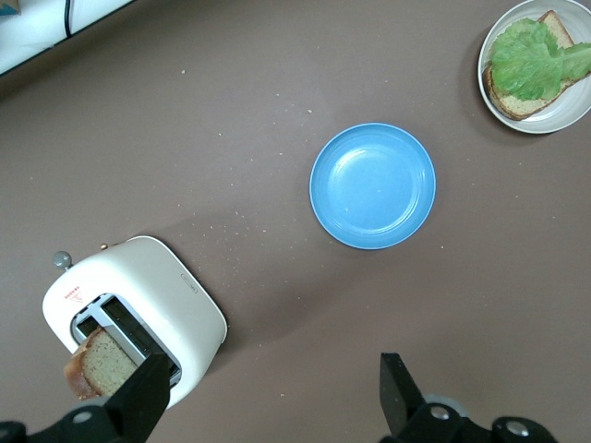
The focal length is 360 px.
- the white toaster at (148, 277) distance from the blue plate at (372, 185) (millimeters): 361
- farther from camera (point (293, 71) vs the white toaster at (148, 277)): point (293, 71)
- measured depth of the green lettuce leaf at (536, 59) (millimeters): 525
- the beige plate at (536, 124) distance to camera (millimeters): 560
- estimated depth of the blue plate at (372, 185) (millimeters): 576
